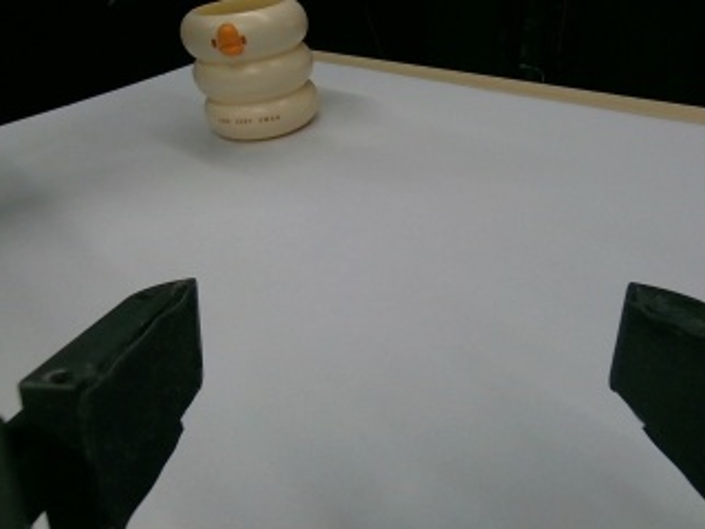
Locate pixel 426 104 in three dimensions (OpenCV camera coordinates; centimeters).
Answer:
(6.7, -14.6, 43.5)

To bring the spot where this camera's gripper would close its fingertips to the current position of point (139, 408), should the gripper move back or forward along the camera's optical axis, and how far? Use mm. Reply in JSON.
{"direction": "back", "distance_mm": 43}

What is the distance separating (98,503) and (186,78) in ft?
2.06

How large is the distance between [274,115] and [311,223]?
0.14 m

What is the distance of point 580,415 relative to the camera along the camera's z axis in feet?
0.57

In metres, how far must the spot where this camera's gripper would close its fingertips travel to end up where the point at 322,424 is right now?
0.10

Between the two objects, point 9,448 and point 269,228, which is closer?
point 9,448

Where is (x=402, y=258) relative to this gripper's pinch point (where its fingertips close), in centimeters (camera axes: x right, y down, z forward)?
(1.7, -0.9, 15.1)

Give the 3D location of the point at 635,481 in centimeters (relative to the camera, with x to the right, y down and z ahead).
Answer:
(9.3, 7.1, 15.4)

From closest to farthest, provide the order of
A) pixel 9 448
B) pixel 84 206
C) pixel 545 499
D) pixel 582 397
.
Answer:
1. pixel 9 448
2. pixel 545 499
3. pixel 582 397
4. pixel 84 206

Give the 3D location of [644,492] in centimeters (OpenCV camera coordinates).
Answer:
(9.3, 7.3, 15.1)

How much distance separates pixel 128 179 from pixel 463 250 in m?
0.28

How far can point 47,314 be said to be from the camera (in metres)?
0.26

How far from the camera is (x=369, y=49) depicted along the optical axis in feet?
5.02

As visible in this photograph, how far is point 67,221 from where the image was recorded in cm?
34.5

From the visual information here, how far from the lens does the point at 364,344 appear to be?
8.53 inches

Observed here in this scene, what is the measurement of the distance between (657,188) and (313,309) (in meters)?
0.22

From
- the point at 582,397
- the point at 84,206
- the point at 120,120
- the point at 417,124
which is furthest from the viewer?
the point at 120,120

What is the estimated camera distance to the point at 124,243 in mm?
312

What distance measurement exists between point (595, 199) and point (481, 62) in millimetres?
1390

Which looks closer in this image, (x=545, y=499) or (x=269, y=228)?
(x=545, y=499)

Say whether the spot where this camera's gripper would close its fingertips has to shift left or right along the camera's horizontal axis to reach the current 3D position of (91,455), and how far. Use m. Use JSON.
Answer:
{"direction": "left", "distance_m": 0.043}

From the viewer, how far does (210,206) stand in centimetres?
33.6

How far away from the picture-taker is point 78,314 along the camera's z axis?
0.26m

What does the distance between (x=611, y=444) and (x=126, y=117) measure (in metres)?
0.52

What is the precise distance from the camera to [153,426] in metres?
0.07

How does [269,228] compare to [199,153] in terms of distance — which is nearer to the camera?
[269,228]
